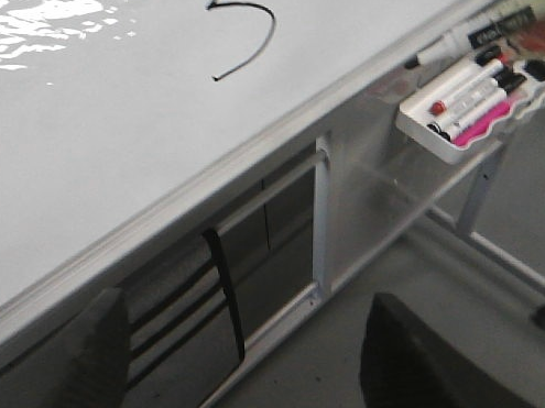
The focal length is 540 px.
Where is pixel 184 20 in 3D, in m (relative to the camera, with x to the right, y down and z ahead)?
(-0.055, -0.114, 0.331)

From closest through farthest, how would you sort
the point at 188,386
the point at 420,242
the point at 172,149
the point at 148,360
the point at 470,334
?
the point at 172,149 < the point at 148,360 < the point at 188,386 < the point at 470,334 < the point at 420,242

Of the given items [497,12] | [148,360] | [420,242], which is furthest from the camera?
[420,242]

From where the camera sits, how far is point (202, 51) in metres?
0.34

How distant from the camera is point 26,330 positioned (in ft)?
1.02

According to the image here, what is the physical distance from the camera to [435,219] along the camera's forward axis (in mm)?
1235

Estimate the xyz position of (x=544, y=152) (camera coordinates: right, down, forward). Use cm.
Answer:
(69.4, -13.4, 142.9)

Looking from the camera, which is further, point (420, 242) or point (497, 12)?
point (420, 242)

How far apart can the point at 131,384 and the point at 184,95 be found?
0.928 ft

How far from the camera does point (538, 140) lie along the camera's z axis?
4.771ft

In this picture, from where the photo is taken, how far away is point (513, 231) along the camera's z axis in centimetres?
129.0

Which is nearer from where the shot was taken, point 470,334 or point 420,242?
point 470,334

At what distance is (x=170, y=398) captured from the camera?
22.42 inches

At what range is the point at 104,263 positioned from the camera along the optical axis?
1.071 feet

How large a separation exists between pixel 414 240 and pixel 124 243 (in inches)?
41.05

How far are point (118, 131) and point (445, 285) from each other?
1030 mm

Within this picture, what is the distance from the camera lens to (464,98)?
595mm

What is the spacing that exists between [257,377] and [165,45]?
892 millimetres

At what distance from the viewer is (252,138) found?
373 mm

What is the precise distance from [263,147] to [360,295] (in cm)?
88.5

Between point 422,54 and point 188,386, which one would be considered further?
point 188,386

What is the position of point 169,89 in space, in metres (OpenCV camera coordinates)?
(-0.065, -0.071, 0.333)

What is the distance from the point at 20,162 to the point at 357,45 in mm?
254
